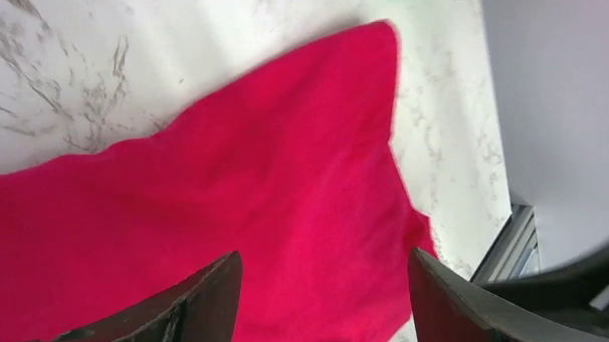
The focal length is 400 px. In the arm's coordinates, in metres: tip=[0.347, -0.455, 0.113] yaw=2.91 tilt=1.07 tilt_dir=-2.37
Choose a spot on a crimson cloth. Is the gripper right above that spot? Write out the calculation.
Crimson cloth: at (273, 171)
Where the gripper would land: (210, 241)
Gap right in the picture ≈ 0.041 m
Gap up in the picture ≈ 0.039 m
Picture right, in the arm's axes = (cos(yaw), sin(yaw)) = (cos(2.91), sin(2.91)) = (-0.973, 0.230)
Picture up, in the arm's axes = (-sin(yaw), cos(yaw)) = (-0.230, -0.973)
Move = gap right · picture right + gap up · picture up = 0.041 · (-0.973, 0.230) + 0.039 · (-0.230, -0.973) = (-0.049, -0.029) m
Target = tip + move = (0.347, -0.455) + (-0.049, -0.029) = (0.298, -0.484) m
Distance to move = √((-0.049)² + (-0.029)²) = 0.057 m
Lined up (within 0.02 m)? 0.057 ≥ 0.02, so no
